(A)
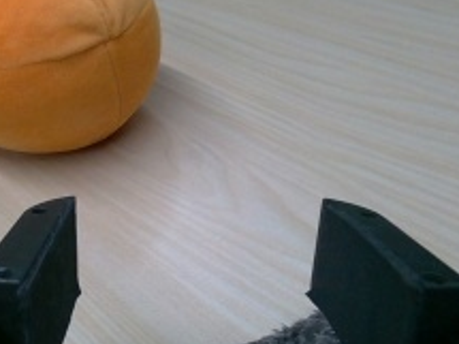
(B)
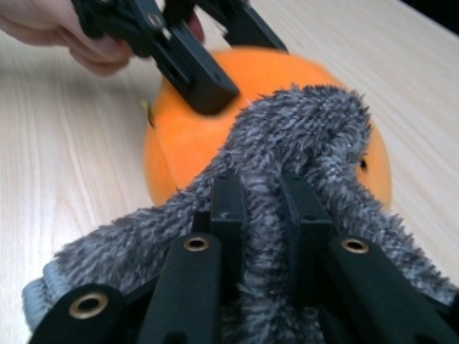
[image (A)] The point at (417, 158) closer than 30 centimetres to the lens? yes
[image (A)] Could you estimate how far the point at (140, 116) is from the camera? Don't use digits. twenty-eight centimetres
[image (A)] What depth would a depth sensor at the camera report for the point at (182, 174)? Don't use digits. twenty-four centimetres
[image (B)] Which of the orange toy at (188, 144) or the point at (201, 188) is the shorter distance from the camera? the point at (201, 188)
